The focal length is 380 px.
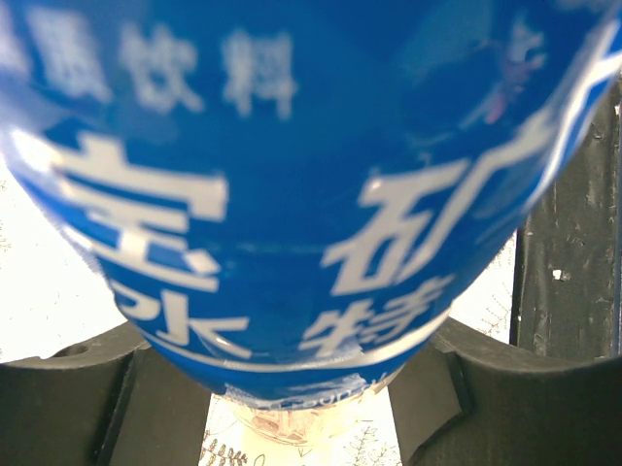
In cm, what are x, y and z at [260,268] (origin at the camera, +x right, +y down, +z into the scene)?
(-0.5, 0.4, 4.8)

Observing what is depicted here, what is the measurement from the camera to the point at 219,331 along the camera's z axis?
0.189 ft

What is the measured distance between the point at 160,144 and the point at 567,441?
0.057 meters

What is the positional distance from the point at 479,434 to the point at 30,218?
0.198 metres

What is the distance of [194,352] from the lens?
0.210 feet

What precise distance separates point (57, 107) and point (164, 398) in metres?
0.071

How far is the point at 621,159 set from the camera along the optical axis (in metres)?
0.230

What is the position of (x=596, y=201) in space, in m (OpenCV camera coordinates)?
(0.177, -0.021, 0.227)

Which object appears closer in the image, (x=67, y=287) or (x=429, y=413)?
(x=429, y=413)

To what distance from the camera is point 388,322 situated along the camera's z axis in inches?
2.37

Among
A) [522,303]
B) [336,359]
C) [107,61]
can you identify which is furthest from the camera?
[522,303]

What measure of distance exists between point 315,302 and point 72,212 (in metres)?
0.033

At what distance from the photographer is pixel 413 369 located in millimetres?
92

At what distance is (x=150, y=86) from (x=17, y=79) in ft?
0.047

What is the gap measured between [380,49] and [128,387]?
0.071 m

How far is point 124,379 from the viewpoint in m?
0.071

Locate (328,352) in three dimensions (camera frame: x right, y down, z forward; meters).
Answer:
(0.004, 0.019, 0.063)

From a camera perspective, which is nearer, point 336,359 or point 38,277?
point 336,359

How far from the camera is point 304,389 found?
73mm

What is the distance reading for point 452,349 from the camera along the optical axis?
7.6cm

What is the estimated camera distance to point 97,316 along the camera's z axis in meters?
0.177

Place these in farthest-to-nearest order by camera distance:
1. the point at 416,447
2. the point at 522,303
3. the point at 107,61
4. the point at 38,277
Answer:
1. the point at 522,303
2. the point at 38,277
3. the point at 416,447
4. the point at 107,61

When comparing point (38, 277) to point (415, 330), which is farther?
point (38, 277)
